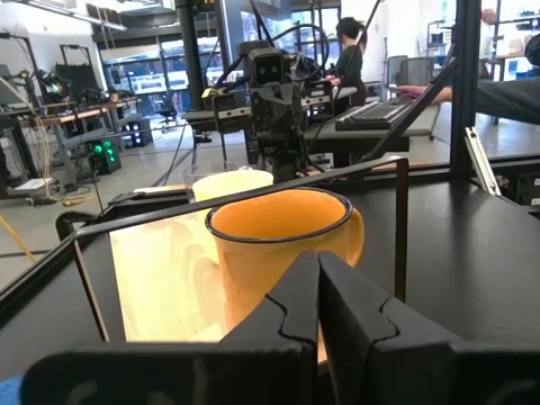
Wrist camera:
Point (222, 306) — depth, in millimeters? The depth is 334 millimeters.
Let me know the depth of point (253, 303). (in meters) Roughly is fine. It's 0.26 meters away.
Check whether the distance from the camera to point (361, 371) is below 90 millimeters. Yes.
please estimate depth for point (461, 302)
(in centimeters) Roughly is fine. That's 37 centimeters.
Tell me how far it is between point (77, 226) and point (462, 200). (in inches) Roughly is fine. About 28 inches apart.
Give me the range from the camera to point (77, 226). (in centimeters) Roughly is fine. That's 70 centimeters.
